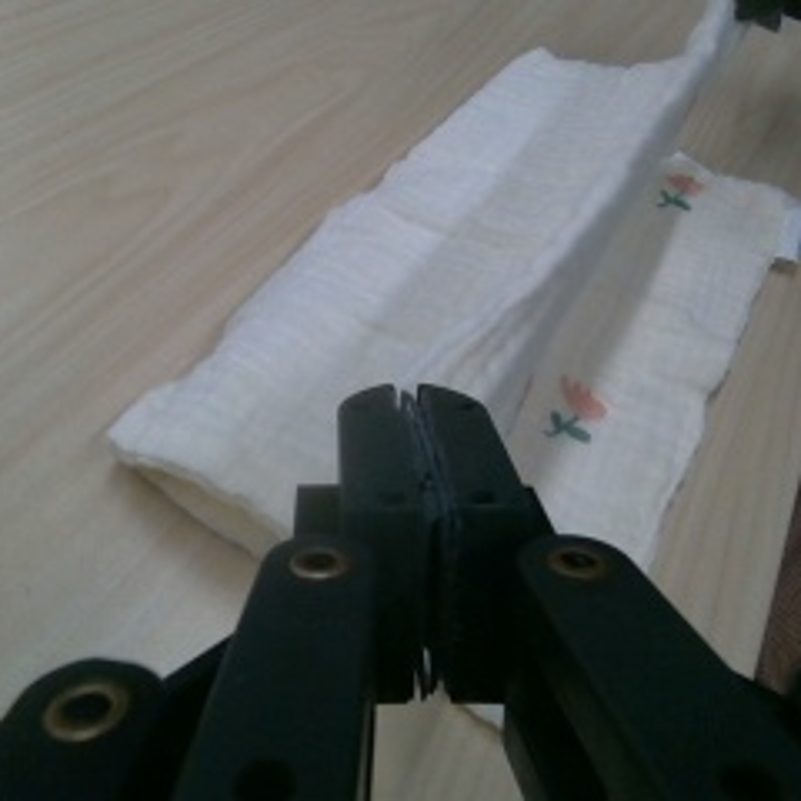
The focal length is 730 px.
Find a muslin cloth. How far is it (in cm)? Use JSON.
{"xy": [422, 292], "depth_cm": 24.0}
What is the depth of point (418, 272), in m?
0.246
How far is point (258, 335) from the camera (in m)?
0.216
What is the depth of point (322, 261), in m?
0.240
